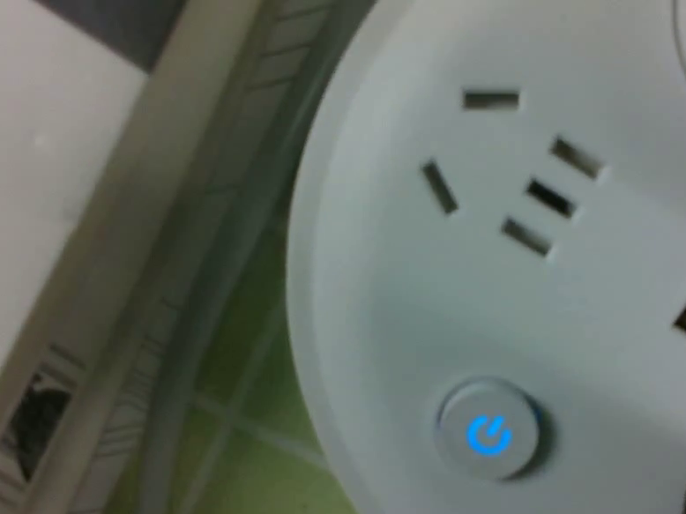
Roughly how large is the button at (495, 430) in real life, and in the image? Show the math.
Physical size ≈ 1.5 cm
Edge pixels: (440, 415), (537, 442)
Size in the image = √((537 − 440)² + (442 − 415)²) = 101 px
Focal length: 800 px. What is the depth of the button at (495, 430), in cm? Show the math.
Distance from the camera = focal length × physical size / size in the image = 800 × 1.5 / 101 = 11.9 cm
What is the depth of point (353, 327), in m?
0.12
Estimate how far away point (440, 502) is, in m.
0.13
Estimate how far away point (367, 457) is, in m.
0.13
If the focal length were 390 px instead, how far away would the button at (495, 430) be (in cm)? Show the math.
Distance from the camera = focal length × physical size / size in the image = 390 × 1.5 / 101 = 5.8 cm
